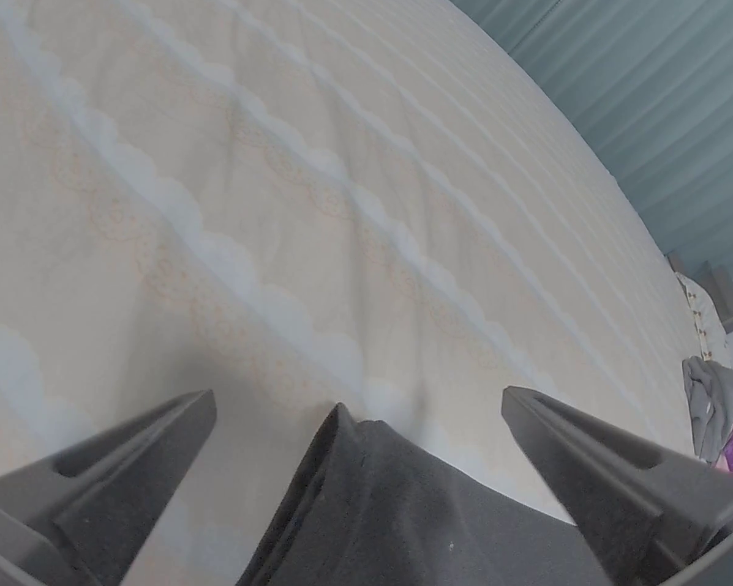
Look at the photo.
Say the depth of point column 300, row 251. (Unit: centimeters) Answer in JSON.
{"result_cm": 13.2}
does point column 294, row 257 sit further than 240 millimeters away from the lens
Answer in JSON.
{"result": false}
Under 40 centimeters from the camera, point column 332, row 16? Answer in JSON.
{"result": true}
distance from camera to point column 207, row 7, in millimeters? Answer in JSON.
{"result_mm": 156}
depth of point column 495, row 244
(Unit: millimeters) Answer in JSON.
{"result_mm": 222}
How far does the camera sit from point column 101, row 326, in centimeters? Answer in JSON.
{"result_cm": 8.1}
